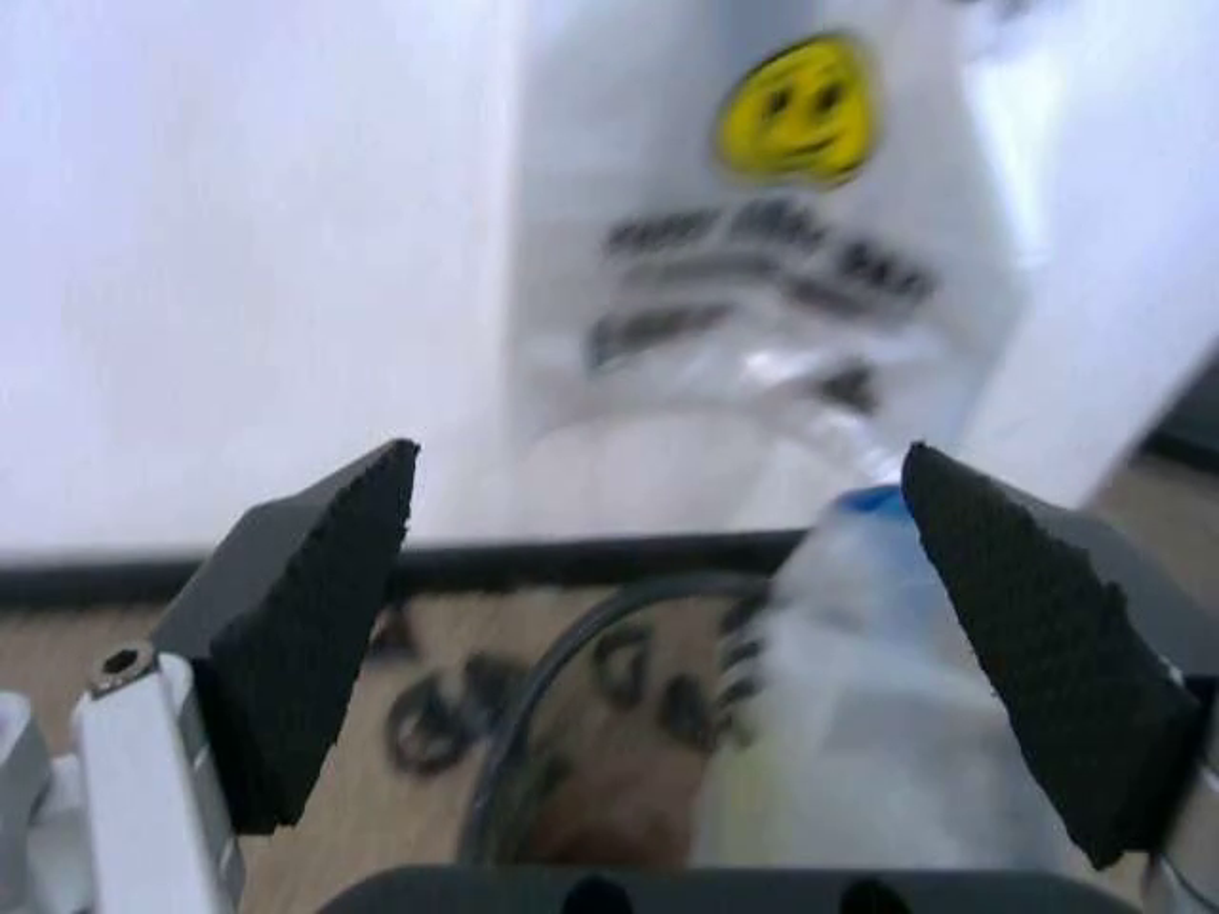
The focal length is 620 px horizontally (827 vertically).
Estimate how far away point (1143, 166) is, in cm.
43.6
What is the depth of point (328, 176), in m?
0.338
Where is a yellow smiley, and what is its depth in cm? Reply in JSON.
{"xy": [797, 115], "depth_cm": 34.8}
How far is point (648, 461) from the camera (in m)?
0.516
